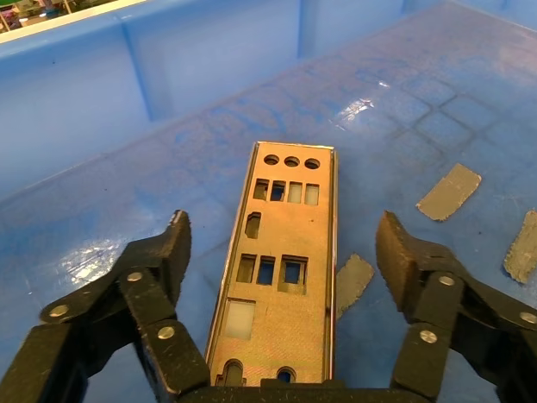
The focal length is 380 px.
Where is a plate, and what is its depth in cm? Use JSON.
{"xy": [277, 303], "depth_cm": 15.6}
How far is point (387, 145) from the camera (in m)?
0.23
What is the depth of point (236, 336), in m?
0.15
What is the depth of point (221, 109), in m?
0.25
